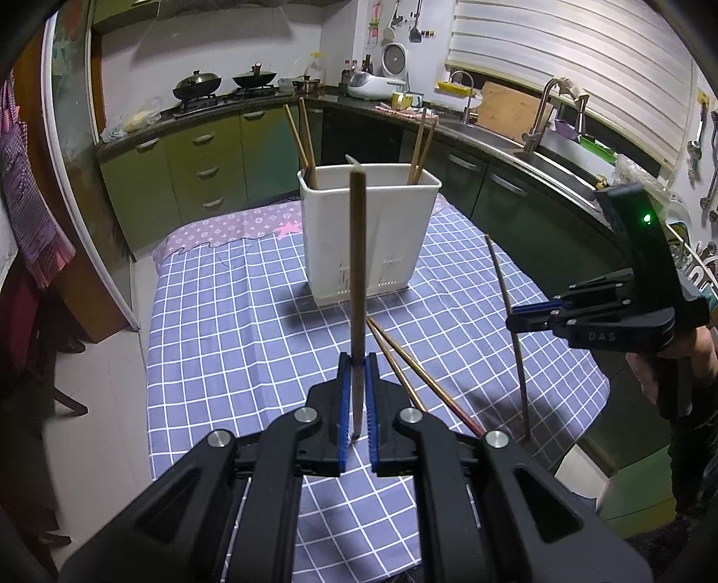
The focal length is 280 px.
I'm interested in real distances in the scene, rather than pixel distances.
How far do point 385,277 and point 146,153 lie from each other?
61.24 inches

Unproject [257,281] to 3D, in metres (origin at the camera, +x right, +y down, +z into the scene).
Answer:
(-0.136, -0.018, 0.368)

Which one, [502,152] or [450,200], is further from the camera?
[450,200]

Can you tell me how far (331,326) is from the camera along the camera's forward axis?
1.072 feet

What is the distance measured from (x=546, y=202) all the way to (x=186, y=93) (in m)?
1.89

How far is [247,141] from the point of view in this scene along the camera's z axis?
55.58 inches

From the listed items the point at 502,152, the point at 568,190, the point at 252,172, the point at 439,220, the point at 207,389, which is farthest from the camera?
the point at 252,172

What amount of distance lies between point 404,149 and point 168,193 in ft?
4.40

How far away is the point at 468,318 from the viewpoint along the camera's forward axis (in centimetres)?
35.3

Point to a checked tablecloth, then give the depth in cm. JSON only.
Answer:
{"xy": [233, 314], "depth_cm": 32.5}

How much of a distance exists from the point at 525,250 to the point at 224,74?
216.0 cm

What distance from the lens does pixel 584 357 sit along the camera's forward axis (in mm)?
312

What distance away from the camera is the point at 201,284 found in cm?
35.6

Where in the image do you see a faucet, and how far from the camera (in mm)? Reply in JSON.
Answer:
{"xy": [540, 112], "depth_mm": 789}

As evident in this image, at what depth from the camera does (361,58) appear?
142.7 cm

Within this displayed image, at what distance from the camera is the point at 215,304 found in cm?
33.3

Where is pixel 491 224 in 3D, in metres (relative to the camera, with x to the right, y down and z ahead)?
(0.481, -0.250, 0.874)

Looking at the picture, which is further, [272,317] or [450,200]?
[450,200]

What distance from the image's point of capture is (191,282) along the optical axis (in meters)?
0.36
